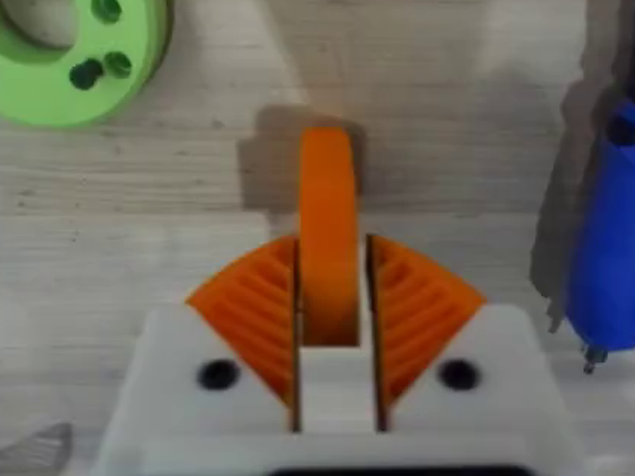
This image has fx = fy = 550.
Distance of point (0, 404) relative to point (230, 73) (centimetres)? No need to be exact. 25 cm
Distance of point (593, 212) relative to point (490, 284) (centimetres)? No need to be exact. 7 cm
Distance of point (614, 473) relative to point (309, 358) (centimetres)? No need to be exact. 23 cm
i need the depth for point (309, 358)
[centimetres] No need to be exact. 29 cm
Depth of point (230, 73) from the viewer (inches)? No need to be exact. 9 in
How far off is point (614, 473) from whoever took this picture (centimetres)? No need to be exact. 36 cm
